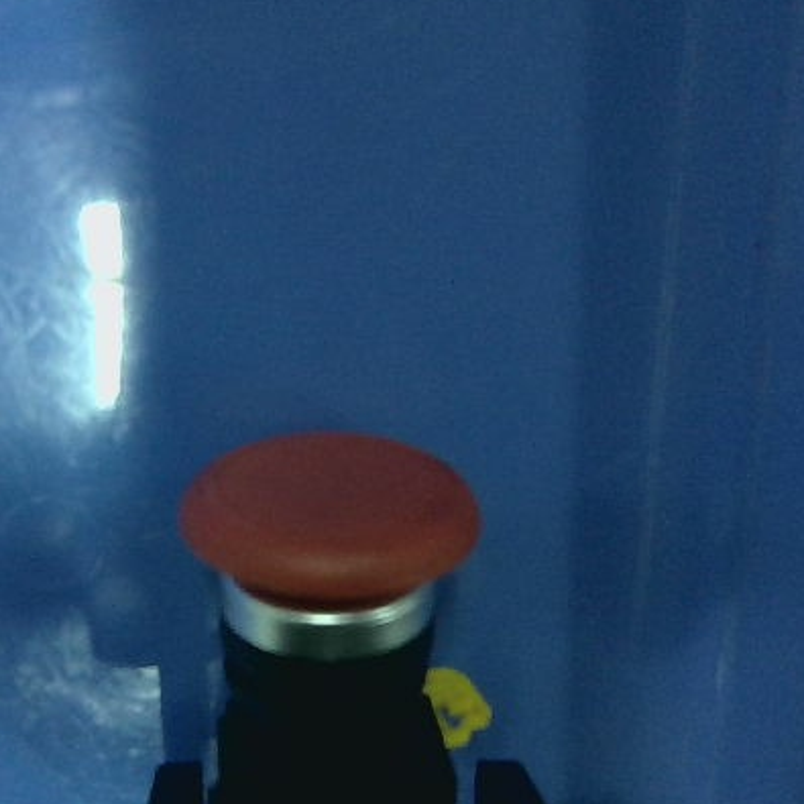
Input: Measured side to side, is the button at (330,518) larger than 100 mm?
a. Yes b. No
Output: b
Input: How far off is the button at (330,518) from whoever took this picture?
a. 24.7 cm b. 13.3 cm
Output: b
